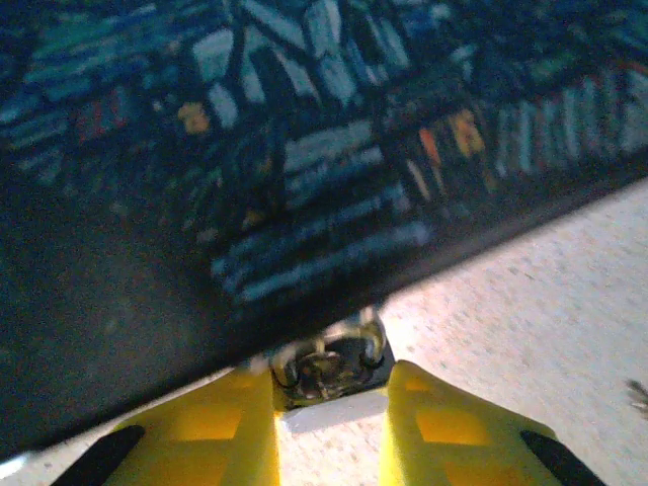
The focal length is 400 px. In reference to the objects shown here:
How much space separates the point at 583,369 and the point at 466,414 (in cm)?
22.8

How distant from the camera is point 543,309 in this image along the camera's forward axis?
226mm

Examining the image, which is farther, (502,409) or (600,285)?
(600,285)

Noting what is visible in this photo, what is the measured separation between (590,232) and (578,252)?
1.3 cm

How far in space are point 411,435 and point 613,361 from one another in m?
0.257

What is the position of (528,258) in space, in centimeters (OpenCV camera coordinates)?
(11.2, 0.9, 21.4)

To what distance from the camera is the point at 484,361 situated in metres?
0.226

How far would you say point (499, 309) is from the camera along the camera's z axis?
0.719 ft

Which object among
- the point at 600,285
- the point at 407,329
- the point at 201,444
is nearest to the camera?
the point at 201,444

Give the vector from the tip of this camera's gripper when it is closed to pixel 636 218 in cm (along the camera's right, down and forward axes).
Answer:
(17.8, -4.8, 13.0)

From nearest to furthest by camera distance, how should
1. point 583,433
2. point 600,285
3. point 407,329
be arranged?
point 407,329, point 600,285, point 583,433

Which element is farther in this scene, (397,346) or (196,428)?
(397,346)

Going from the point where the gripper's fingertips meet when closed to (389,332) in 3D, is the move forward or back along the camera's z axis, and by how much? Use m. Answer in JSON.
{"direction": "forward", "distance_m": 0.115}

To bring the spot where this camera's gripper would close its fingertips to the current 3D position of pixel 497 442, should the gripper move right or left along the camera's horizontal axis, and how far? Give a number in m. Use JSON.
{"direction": "right", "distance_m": 0.025}

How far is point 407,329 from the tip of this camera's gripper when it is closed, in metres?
0.125

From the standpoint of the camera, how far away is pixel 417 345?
21.4 centimetres

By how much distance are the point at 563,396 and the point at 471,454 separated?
0.781 ft

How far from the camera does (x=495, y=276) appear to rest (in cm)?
21.3

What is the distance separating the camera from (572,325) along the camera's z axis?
233 mm

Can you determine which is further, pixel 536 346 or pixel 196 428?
pixel 536 346

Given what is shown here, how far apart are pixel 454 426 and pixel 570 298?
201 millimetres

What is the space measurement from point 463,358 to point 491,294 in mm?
40

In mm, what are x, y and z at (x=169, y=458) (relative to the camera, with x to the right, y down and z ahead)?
(-23, 32, 57)

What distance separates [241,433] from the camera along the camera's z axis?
61 mm

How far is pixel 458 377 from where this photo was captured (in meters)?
0.225

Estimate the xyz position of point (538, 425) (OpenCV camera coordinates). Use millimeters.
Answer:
(35, 30, 64)

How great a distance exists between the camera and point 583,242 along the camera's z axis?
220 mm
